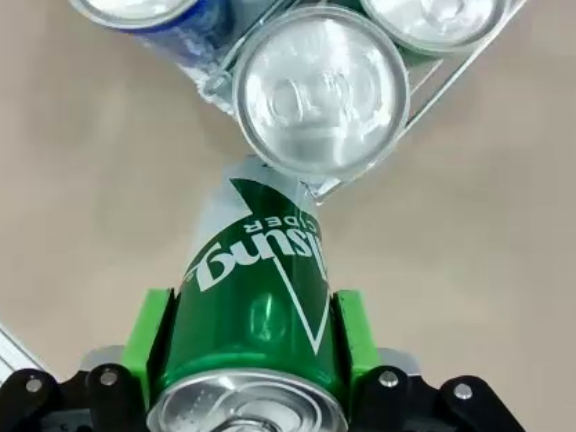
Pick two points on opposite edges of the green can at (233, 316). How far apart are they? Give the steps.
Actual span ≈ 3.9 cm
Opposite edges: (176, 316), (330, 316)
Span in pixels = 330 - 176 = 154 px
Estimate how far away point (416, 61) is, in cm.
15.9
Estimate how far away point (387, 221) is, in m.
0.292
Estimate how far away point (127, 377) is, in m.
0.100
